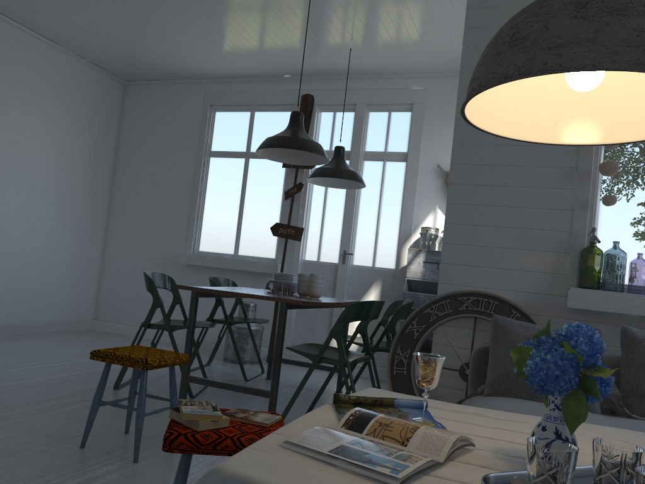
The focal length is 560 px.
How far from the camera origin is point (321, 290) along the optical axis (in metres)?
4.79

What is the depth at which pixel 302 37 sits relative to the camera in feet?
19.9

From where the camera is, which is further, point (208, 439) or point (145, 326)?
point (145, 326)

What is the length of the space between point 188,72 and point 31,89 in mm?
1941

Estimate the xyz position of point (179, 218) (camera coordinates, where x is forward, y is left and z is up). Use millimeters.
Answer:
(7746, 1979, 468)

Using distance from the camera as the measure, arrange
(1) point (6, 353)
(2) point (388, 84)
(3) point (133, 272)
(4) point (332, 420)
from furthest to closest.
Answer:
(3) point (133, 272), (2) point (388, 84), (1) point (6, 353), (4) point (332, 420)

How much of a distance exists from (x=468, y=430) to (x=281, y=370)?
194 inches

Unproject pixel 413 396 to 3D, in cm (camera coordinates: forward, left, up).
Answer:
(204, -33, -53)

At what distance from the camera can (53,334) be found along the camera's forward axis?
7.21m

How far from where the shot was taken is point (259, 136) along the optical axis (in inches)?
295

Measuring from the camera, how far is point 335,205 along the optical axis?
23.0 ft

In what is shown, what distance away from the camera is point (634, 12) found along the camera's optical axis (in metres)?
1.16

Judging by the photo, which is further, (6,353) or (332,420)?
(6,353)

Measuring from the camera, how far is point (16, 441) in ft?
10.3

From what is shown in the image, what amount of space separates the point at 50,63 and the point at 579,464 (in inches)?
296

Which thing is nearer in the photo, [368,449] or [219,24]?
[368,449]

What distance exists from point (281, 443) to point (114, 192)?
7.61 m

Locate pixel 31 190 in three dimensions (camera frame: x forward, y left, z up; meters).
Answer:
(6.93, 3.61, 0.76)

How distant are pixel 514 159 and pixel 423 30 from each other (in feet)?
7.40

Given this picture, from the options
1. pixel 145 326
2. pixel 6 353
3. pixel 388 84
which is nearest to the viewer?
pixel 145 326

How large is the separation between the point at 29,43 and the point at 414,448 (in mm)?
7214

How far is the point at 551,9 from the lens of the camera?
1.24 m

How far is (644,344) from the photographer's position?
320 centimetres
